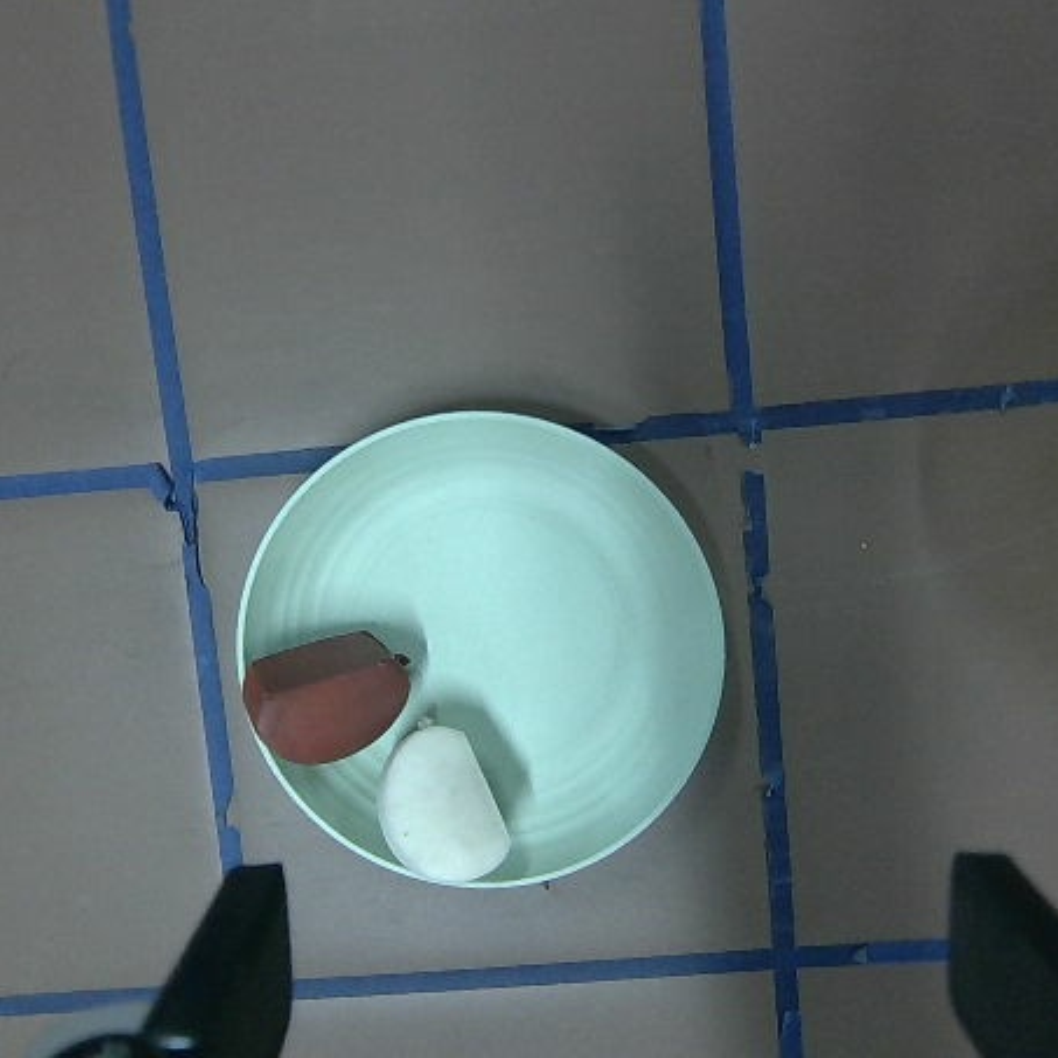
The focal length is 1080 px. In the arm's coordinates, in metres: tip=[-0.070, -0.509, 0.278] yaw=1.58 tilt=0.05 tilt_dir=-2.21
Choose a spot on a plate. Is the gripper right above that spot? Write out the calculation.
Plate: pixel (491, 543)
Where the gripper would land: (588, 576)
Offset right in the image ≈ -0.041 m
Offset up in the image ≈ 0.014 m
Image right, in the arm's axes = (cos(yaw), sin(yaw)) = (cos(1.58), sin(1.58)) = (-0.009, 1.000)
Image up, in the arm's axes = (-sin(yaw), cos(yaw)) = (-1.000, -0.009)
Move = offset right × image right + offset up × image up = -0.041 × (-0.009, 1.000) + 0.014 × (-1.000, -0.009) = (-0.014, -0.041) m
New position = tip + move = (-0.070, -0.509) + (-0.014, -0.041) = (-0.084, -0.550) m
Distance to move = √((-0.014)² + (-0.041)²) = 0.043 m
Lined up (within 0.02 m)? 0.043 ≥ 0.02, so no
